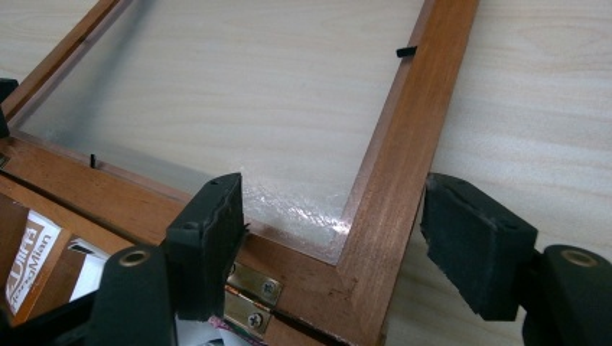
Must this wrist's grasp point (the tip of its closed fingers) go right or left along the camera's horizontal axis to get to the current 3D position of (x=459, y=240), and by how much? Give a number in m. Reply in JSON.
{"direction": "right", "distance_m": 0.030}

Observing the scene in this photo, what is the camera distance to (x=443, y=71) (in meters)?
0.12

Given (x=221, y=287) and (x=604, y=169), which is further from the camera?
(x=604, y=169)

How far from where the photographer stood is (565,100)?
0.13 m

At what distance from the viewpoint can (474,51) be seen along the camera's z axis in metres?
0.15

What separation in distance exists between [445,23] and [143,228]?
0.14 metres

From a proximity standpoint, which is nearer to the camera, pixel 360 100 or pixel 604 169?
pixel 604 169

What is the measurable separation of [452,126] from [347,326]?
0.10 metres

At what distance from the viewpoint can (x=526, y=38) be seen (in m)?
0.14

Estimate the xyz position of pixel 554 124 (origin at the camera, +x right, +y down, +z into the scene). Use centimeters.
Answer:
(10.4, -2.0, 12.9)

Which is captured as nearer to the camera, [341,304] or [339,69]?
[341,304]

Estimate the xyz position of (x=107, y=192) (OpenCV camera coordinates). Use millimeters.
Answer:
(-85, 8, 134)

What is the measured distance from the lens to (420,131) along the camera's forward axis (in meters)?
0.11

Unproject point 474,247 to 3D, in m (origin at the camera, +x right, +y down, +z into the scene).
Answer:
(0.040, 0.017, 0.073)

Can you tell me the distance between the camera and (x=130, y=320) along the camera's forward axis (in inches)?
1.91

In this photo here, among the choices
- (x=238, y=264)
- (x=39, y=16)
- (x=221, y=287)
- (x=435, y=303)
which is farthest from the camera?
(x=39, y=16)

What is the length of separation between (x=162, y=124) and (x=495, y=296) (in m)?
0.20

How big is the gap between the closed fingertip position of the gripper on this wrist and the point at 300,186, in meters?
0.05

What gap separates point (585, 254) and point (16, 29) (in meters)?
0.46

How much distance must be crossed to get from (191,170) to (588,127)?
0.19 metres

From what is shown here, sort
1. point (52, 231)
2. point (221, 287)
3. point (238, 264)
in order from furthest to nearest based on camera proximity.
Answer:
point (52, 231) → point (238, 264) → point (221, 287)

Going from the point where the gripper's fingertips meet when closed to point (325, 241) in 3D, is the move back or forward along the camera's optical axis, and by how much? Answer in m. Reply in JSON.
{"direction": "forward", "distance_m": 0.032}

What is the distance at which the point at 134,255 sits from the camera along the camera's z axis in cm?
6.6

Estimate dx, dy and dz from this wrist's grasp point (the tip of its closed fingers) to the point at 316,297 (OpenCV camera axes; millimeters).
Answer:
(-6, 28, -22)

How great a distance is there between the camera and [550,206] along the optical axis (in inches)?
4.76

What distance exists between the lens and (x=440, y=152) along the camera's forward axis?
14.1 cm
